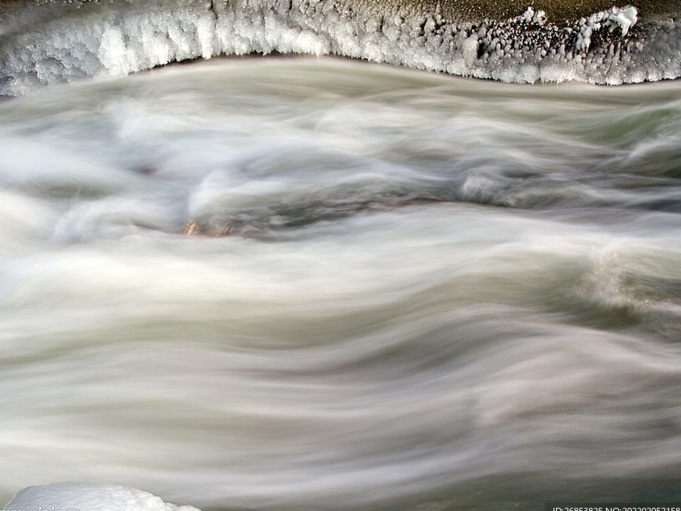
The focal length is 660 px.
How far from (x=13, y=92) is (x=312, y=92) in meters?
1.84

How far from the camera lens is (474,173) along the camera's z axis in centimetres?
346

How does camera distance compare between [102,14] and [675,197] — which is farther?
[102,14]

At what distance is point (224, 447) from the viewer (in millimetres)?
1866

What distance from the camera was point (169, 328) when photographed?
92.9 inches

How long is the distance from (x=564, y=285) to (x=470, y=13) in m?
2.20

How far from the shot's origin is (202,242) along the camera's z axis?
2890 mm

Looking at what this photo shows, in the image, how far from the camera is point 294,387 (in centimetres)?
209

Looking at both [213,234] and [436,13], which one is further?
[436,13]

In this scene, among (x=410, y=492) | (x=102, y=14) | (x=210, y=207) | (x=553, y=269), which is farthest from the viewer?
(x=102, y=14)

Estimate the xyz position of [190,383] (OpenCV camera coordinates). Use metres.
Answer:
(-0.48, 0.40, 2.08)

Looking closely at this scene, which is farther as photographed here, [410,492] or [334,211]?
[334,211]

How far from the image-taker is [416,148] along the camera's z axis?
12.3ft

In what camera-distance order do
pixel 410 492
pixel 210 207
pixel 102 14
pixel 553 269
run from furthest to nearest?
1. pixel 102 14
2. pixel 210 207
3. pixel 553 269
4. pixel 410 492

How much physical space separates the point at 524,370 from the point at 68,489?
131 cm

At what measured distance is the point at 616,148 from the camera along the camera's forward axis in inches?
147

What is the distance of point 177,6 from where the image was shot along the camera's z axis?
4.04 meters

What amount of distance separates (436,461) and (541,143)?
8.27 ft

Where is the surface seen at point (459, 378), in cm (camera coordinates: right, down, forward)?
(37, 38, 208)

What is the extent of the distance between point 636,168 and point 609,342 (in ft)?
5.63

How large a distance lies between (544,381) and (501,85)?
2.58m

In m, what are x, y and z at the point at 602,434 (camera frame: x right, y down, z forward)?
(0.70, 0.48, 1.78)

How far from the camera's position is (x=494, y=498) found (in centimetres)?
160
